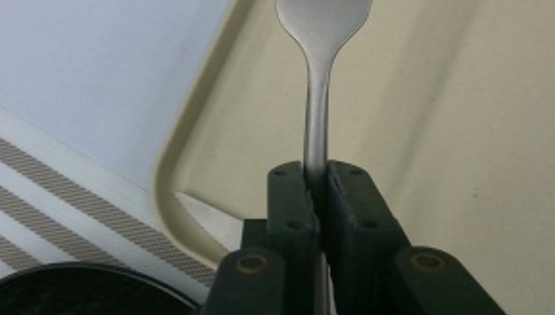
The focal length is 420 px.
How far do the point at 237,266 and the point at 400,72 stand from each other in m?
0.15

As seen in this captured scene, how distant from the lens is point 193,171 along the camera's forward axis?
207 mm

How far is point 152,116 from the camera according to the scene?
0.22m

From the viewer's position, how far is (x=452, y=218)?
0.596ft

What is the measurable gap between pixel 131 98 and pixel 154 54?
2.6cm

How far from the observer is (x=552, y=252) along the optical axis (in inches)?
6.80

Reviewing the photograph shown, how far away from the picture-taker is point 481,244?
178 mm

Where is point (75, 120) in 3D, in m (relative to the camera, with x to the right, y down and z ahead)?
(-0.108, -0.020, 0.225)

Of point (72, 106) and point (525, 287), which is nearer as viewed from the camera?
point (525, 287)

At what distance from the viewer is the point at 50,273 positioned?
19.2 cm

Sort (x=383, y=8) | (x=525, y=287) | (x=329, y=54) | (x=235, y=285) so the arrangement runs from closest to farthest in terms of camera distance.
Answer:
(x=235, y=285) < (x=329, y=54) < (x=525, y=287) < (x=383, y=8)

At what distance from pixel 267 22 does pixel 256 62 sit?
21 millimetres

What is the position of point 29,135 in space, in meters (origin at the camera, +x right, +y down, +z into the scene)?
(-0.136, -0.012, 0.229)

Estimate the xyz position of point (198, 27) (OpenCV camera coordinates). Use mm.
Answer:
(-41, -67, 217)

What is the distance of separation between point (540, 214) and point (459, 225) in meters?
0.03

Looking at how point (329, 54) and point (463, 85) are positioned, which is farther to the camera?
point (463, 85)

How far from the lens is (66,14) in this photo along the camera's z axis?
0.23 m

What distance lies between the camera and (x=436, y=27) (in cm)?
19.0

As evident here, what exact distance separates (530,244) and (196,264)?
150 millimetres

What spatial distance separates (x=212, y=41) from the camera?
20.2 cm

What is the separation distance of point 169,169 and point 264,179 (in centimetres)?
4.6

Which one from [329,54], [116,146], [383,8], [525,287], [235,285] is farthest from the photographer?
[116,146]

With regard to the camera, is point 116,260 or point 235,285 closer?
point 235,285
